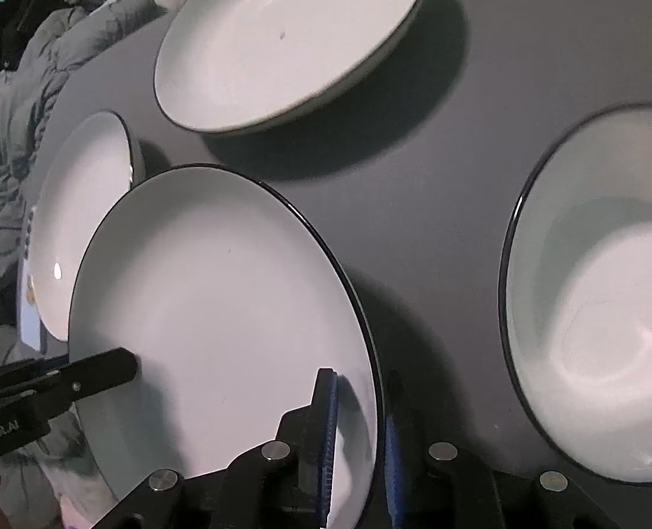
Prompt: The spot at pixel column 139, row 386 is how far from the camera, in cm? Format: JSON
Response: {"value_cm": 16.1}

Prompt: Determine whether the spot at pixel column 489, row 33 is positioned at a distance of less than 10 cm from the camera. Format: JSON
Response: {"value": false}

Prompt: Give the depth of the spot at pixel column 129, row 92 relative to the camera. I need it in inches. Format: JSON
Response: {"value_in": 10.0}

